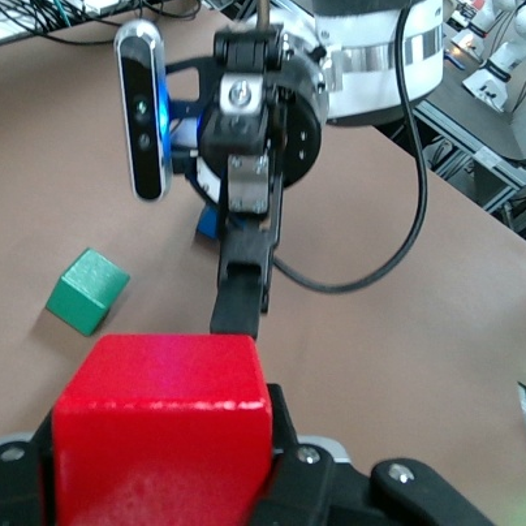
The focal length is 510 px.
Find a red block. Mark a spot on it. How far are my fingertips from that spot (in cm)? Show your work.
Where the fingertips would meet: at (172, 409), depth ≈ 16.4 cm
Red block: at (164, 422), depth ≈ 11.2 cm
Ahead = object depth - fingertip depth = 11.2 - 16.4 = -5.2 cm
Right of the fingertips ≈ 0.1 cm
Down from the fingertips ≈ -1.7 cm
Distance = sqrt(ahead^2 + right^2 + down^2) = sqrt((-5.2)^2 + 0.1^2 + (-1.7)^2) = 5.5 cm
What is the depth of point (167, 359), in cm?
13.7
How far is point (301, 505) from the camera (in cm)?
9.0
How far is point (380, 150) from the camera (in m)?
1.231
